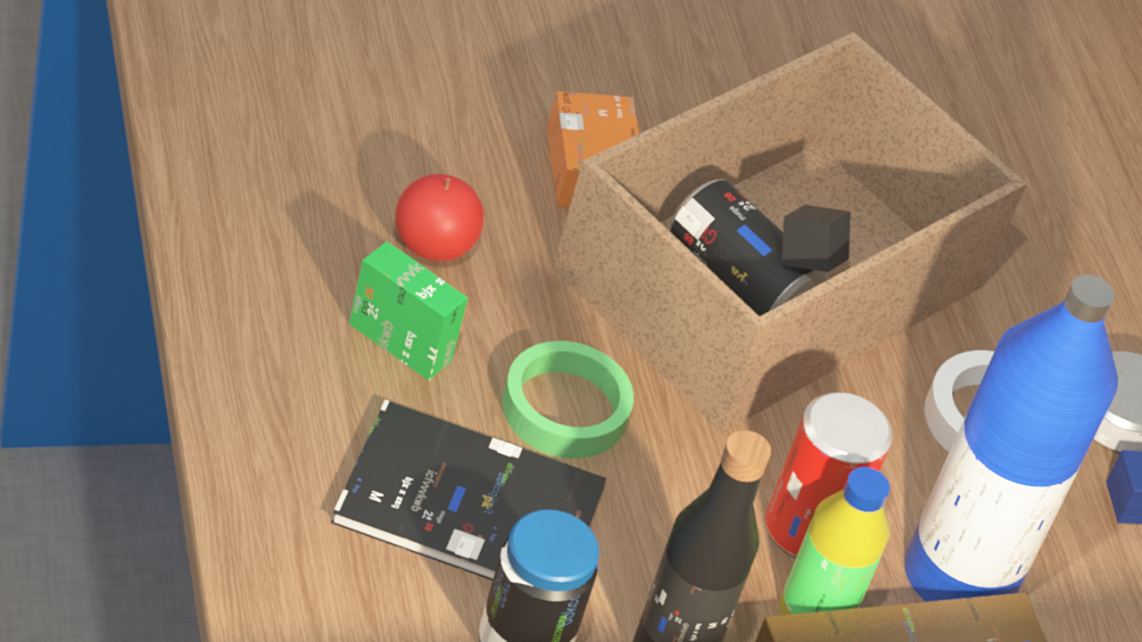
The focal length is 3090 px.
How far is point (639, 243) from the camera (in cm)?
233.8
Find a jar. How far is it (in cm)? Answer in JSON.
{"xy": [542, 580], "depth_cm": 208.3}
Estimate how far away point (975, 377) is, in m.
2.435
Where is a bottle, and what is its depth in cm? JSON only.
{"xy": [840, 547], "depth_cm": 215.9}
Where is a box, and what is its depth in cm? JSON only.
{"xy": [408, 310], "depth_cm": 230.0}
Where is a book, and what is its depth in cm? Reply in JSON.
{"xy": [453, 489], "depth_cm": 224.6}
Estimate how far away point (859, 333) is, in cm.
240.7
